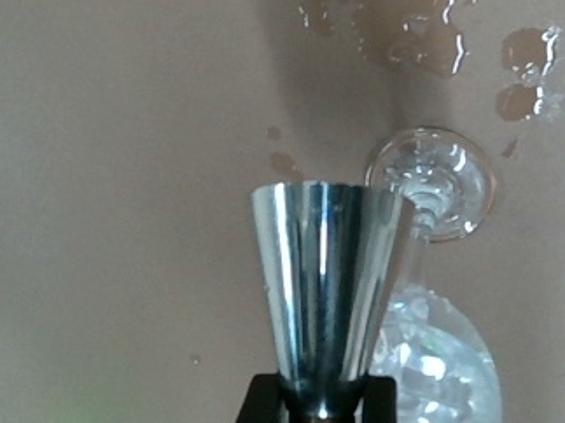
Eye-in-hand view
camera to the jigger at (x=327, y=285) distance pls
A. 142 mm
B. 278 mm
A
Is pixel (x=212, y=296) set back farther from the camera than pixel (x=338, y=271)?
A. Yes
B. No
A
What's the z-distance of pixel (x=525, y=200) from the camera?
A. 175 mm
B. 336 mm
B
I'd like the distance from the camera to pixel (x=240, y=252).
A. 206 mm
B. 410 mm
B
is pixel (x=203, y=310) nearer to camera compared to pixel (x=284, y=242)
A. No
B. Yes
A
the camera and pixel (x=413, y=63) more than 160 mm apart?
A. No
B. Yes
B
